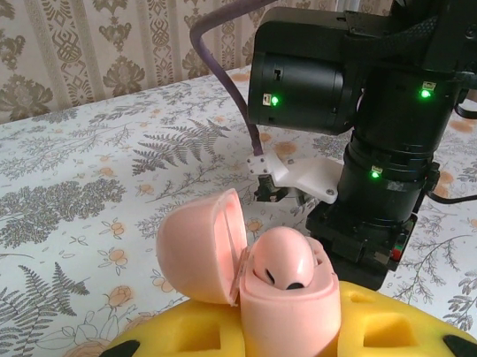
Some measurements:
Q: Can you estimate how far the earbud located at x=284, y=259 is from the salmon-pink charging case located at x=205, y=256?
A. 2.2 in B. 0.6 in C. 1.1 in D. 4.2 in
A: B
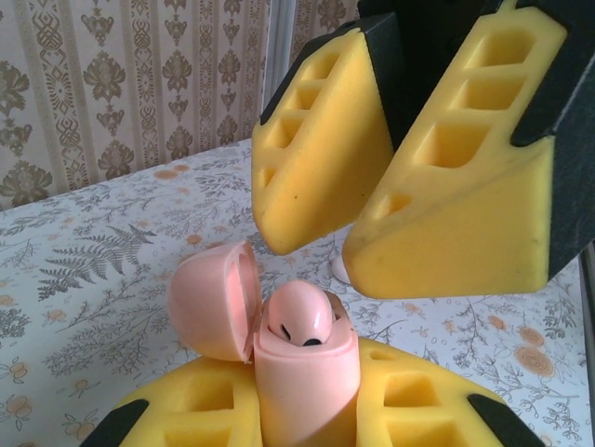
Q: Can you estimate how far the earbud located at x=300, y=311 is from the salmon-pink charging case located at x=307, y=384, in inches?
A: 0.5 in
